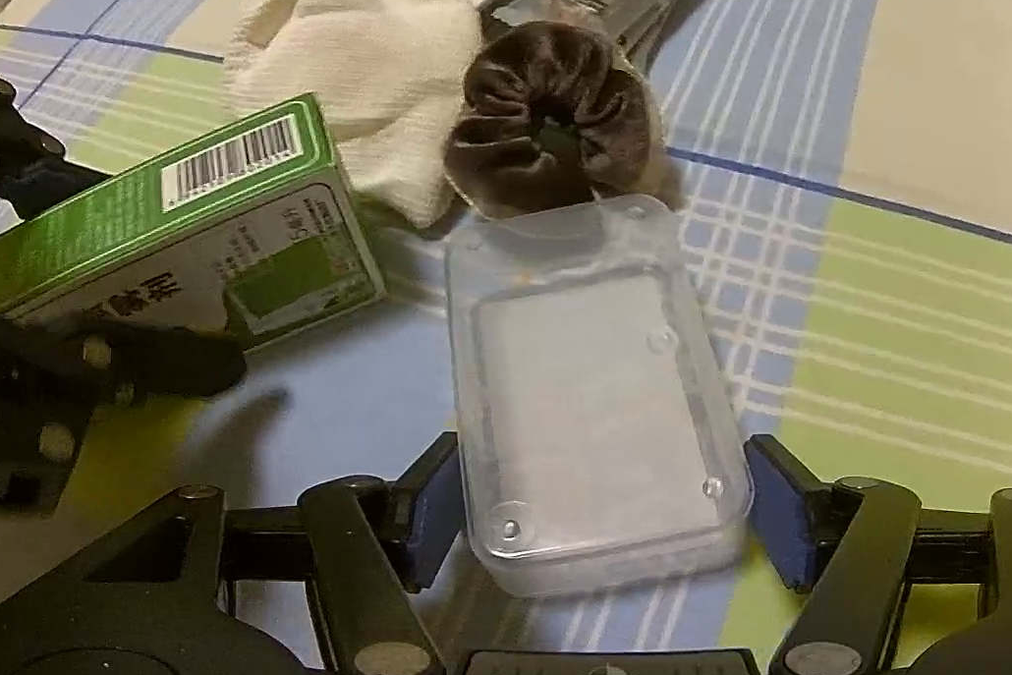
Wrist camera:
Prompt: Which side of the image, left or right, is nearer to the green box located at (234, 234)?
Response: left

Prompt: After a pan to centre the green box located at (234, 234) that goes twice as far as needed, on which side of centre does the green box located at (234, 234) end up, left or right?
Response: right

